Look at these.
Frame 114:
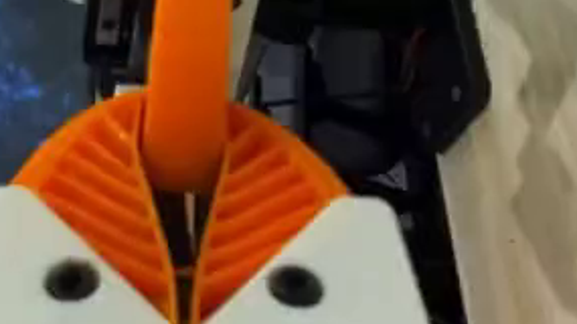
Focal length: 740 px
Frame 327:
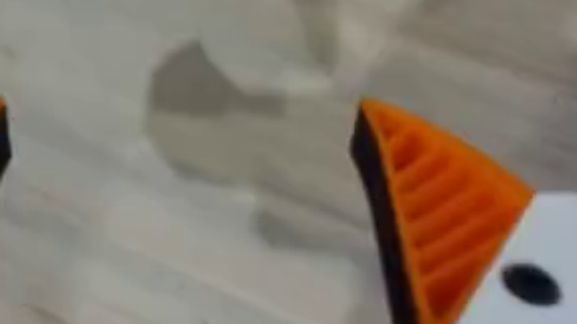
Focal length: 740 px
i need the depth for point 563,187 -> Approx. 35.7 cm
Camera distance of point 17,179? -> Approx. 37.0 cm
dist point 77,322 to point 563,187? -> Approx. 24.5 cm
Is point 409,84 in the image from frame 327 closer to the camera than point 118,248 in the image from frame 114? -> Nope
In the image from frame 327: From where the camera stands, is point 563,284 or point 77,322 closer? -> Point 563,284
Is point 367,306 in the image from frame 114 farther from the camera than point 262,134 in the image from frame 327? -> Nope
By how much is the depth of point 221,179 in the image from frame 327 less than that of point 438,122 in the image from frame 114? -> 6.3 cm
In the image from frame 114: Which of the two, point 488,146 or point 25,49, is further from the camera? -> Point 25,49
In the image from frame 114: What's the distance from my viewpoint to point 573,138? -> Approx. 32.2 cm
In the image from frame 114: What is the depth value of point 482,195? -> Approx. 39.6 cm
